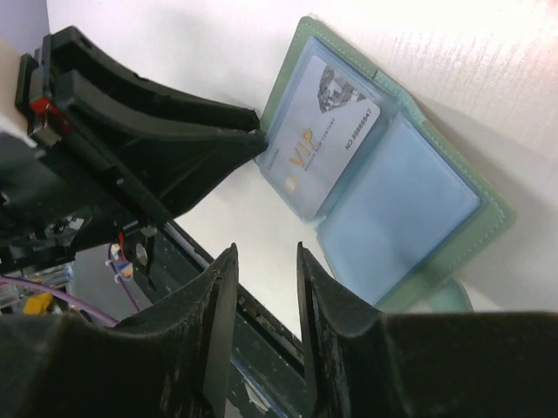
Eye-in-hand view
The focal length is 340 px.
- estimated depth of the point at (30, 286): 389 mm
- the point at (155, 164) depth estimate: 200 mm
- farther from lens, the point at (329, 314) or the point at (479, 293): The point at (479, 293)
